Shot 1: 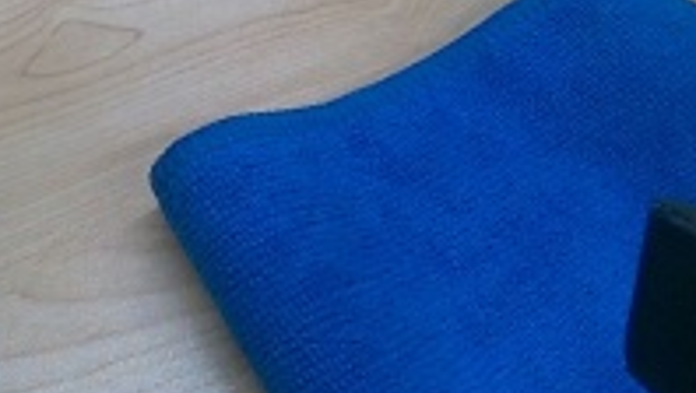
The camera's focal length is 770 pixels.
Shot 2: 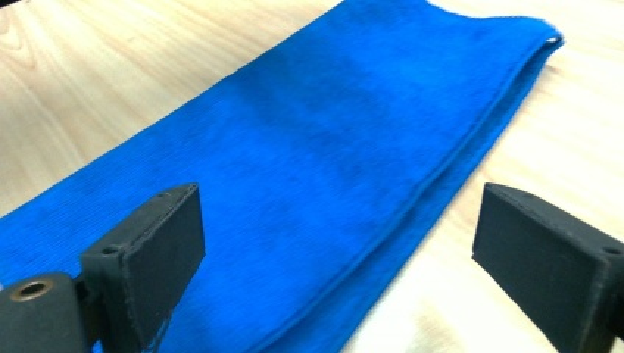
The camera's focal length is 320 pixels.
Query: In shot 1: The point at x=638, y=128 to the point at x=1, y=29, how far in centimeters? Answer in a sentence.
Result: The direct distance between the point at x=638, y=128 and the point at x=1, y=29 works out to 15.3cm.
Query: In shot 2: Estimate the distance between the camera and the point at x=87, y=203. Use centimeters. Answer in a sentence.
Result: Looking through the camera, the point at x=87, y=203 is about 16.4cm away.
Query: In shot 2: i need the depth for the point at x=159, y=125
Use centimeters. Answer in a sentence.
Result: Judging by eye, the point at x=159, y=125 is 19.5cm from the camera.
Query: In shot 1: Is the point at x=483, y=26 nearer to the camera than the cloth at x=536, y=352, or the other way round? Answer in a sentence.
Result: Of the point at x=483, y=26 and the cloth at x=536, y=352, the one nearer the lens is the cloth at x=536, y=352.
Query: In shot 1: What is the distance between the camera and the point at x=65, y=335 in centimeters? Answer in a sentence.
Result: The point at x=65, y=335 lies at roughly 14.3cm from the camera.
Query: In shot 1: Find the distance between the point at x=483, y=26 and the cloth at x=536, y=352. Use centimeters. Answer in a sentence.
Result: The actual distance between the point at x=483, y=26 and the cloth at x=536, y=352 is close to 8.0cm.
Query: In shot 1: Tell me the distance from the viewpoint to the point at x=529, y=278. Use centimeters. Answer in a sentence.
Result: The point at x=529, y=278 is at a depth of 17.3cm.
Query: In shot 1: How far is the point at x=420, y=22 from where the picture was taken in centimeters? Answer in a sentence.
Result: The camera sees the point at x=420, y=22 at a depth of 21.2cm.
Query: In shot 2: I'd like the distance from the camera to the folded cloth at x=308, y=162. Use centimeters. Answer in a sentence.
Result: The depth of the folded cloth at x=308, y=162 is 17.3cm.
